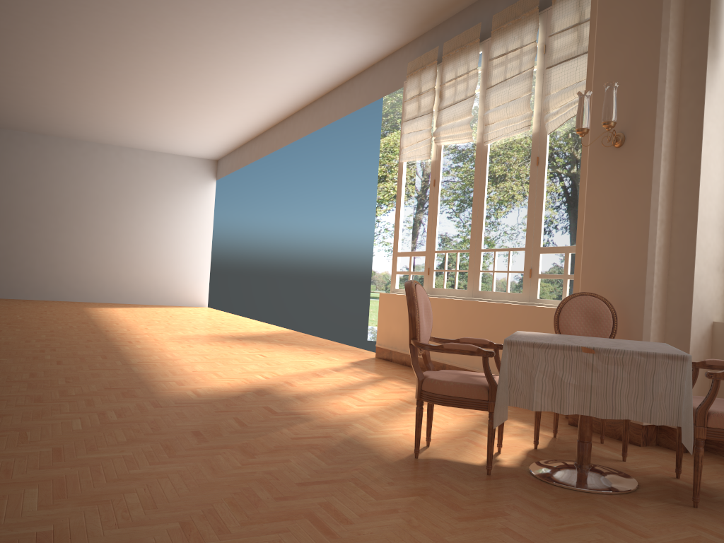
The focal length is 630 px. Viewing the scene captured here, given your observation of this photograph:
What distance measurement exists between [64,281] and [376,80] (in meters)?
10.4

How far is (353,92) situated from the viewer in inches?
370

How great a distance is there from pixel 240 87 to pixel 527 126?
20.0 feet

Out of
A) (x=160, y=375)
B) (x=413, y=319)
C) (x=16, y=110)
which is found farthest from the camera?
(x=16, y=110)

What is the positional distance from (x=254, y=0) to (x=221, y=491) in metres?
6.05

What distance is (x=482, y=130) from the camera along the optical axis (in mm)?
6325

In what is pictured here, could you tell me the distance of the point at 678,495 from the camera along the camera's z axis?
292 cm

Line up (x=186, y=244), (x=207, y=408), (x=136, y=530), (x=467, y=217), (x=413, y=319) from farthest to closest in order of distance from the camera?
(x=186, y=244), (x=467, y=217), (x=207, y=408), (x=413, y=319), (x=136, y=530)

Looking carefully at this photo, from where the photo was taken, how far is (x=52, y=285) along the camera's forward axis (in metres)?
15.3

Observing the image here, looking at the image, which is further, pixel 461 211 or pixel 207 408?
pixel 461 211

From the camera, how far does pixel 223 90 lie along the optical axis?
10552 millimetres

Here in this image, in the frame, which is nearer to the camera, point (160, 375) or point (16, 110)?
point (160, 375)

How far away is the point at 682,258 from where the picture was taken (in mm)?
3848

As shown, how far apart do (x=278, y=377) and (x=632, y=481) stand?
3307 millimetres

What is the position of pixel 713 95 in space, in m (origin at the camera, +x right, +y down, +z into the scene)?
(2.14, -1.12, 3.81)

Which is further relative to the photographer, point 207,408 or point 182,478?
point 207,408

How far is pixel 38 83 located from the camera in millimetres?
10843

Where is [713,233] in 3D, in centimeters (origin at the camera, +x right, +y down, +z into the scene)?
(215, -28, 384)

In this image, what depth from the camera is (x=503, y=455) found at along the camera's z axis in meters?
3.44

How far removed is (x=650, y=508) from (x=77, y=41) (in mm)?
9022

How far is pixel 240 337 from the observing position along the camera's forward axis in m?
9.13

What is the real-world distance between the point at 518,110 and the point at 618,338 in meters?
2.57

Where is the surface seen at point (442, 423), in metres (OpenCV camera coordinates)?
(0.53, 0.96, 4.17)
